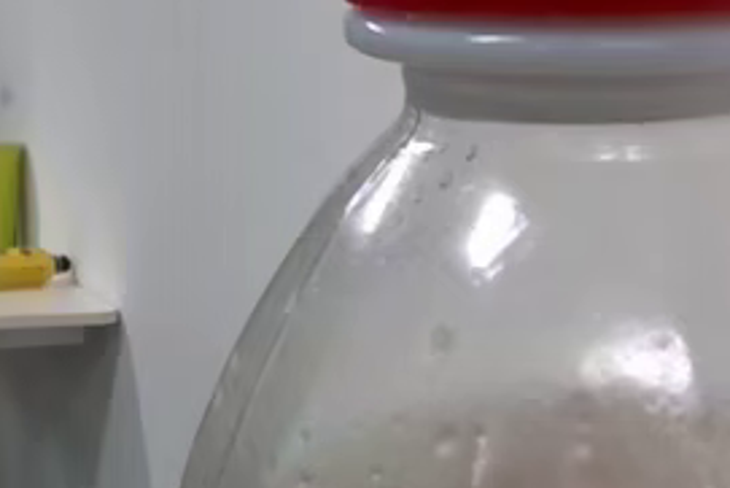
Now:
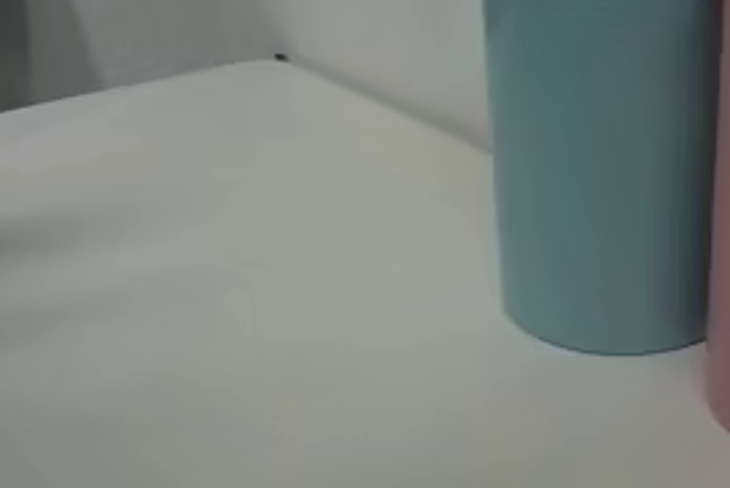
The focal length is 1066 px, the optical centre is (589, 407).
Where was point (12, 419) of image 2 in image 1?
out of view
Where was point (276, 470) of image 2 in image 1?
out of view
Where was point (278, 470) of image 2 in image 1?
out of view
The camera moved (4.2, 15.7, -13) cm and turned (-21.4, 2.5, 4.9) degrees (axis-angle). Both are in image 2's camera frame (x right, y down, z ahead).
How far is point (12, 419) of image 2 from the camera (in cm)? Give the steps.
Same point in image 1: out of view, so can't triangulate
Depth by eye ≈ 56.4 cm
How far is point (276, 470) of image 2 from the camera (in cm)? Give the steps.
Same point in image 1: out of view, so can't triangulate
Depth by eye ≈ 52.8 cm
